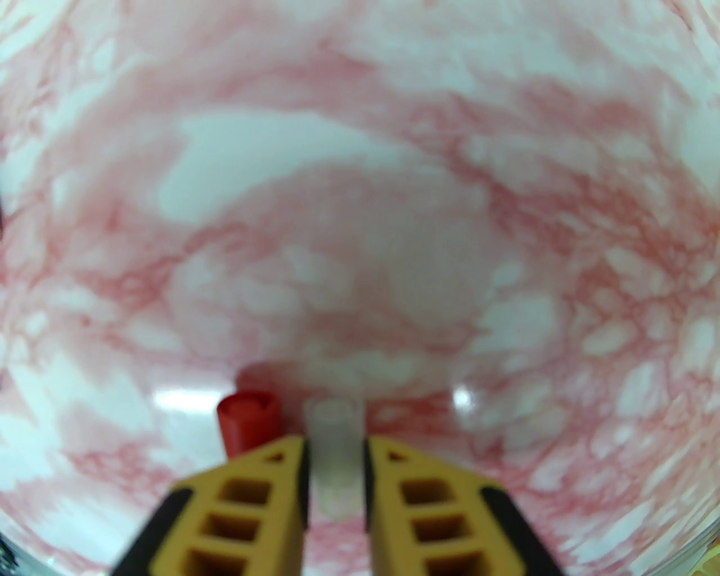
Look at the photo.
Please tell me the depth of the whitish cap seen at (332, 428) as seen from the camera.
Roughly 8.5 cm.
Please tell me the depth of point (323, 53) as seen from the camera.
Roughly 8.5 cm.
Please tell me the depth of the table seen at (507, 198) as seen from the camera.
Roughly 8.7 cm.
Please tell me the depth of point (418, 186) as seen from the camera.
Roughly 8.8 cm.
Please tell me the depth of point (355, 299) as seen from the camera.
Roughly 9.4 cm.
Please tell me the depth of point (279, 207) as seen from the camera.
Roughly 9.2 cm.
